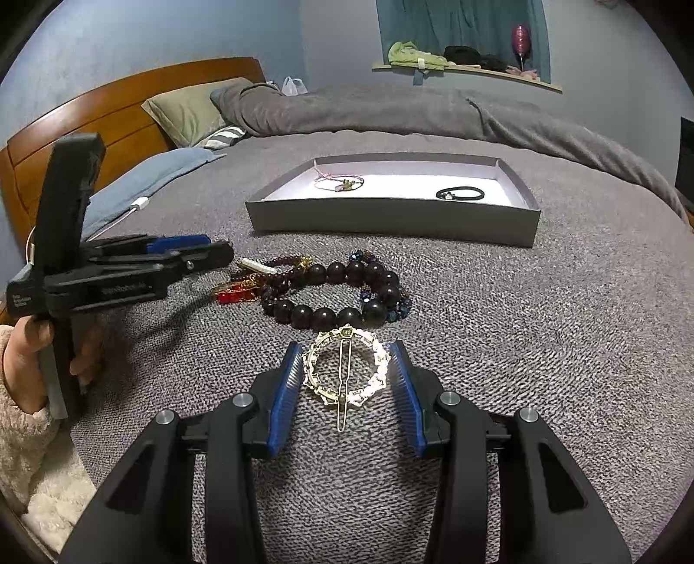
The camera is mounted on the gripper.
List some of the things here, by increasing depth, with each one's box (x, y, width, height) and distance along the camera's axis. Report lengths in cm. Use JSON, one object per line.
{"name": "black bead bracelet", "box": [261, 250, 151, 82], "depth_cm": 15.6}
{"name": "gray shallow box", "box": [246, 153, 294, 94], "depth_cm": 39.8}
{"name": "green pillow", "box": [142, 79, 93, 69], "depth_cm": 86.5}
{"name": "gray blanket", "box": [214, 78, 474, 145], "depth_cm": 91.2}

